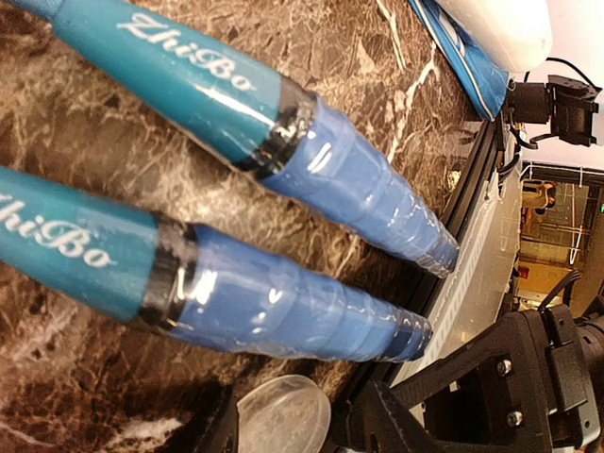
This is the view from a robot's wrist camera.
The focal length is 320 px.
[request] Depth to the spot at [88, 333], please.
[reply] 6.2 cm
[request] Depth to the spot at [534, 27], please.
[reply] 13.4 cm
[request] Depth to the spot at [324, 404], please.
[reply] 13.7 cm
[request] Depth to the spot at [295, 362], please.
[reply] 11.8 cm
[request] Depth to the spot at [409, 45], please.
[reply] 15.1 cm
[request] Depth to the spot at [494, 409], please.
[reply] 9.6 cm
